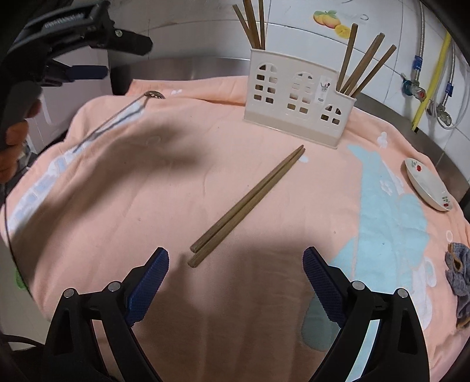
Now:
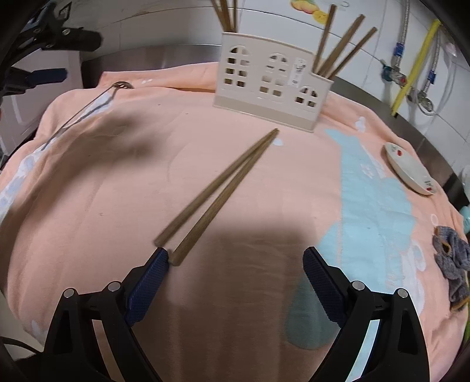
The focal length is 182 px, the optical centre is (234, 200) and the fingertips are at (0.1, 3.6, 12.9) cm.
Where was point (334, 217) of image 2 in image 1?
[351, 232]
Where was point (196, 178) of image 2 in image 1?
[230, 192]
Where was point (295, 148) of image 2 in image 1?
[319, 164]
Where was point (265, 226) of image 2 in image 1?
[287, 238]
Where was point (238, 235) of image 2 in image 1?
[262, 245]
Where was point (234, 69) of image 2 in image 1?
[263, 85]
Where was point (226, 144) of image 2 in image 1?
[256, 159]
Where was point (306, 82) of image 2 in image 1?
[331, 100]
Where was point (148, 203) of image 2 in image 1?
[185, 212]
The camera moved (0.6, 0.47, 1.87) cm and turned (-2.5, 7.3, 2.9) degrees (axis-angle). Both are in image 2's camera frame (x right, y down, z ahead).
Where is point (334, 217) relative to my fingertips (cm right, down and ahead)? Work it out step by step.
Match in image 1: (351, 232)
Lens distortion: too large to triangulate
Depth by eye ≈ 16.7 cm
Right of the camera ≈ 10.4 cm
Down from the camera ≈ 1.7 cm
Offset = (right, down, depth) - fingertips = (10.4, 1.7, 16.7) - (0.1, 3.6, 12.9) = (10.3, -1.9, 3.8) cm
Would closing now pinch that exact spot? no
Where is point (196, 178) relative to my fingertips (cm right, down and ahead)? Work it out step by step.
Match in image 1: (230, 192)
Lens distortion: small
Corrected for the turn = (230, 192) rotated by (2.5, -7.3, -2.9) degrees = (206, 185)
Disparity in x = 206 - 196 = 10 px
Pixels from centre = 206 - 234 = -28 px
Depth = (focal length × move right - pixels from centre × move ahead) / disparity = (182 × 0.6 - (-28) × 1.87) / 10 = (109.2 - (-52.36)) / 10 = 161.56 / 10 = 16.2 cm
Right of the camera = (x - centre x) × depth / focal length = (196 - 234) × 16.2 / 182 = -3.4 cm
Down from the camera = (y - centre y) × depth / focal length = (178 - 200) × 16.2 / 182 = -2.0 cm
Offset = (right, down, depth) - fingertips = (-3.4, -2.0, 16.2) - (0.1, 3.6, 12.9) = (-3.5, -5.6, 3.3) cm
Would closing now pinch that exact spot? no
